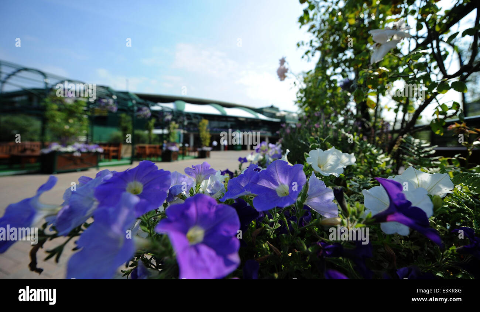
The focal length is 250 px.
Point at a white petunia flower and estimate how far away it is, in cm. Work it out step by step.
Location: (383, 203)
Edge pixels: (364, 205), (433, 206)
Span in the image = sqrt((433 - 364)**2 + (206 - 205)**2) = 69 px
Physical span ~ 6.8 cm
Distance from the camera = focal length * physical span / span in the image = 250 * 6.8 / 69 = 24.6 cm
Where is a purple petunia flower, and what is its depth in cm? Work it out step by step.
Location: (203, 236)
Edge pixels: (185, 201), (223, 277)
Span in the image = sqrt((223 - 185)**2 + (277 - 201)**2) = 85 px
Physical span ~ 7.7 cm
Distance from the camera = focal length * physical span / span in the image = 250 * 7.7 / 85 = 22.6 cm
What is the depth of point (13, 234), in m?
0.238
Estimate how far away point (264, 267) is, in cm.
26.4
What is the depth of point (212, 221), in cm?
23.5
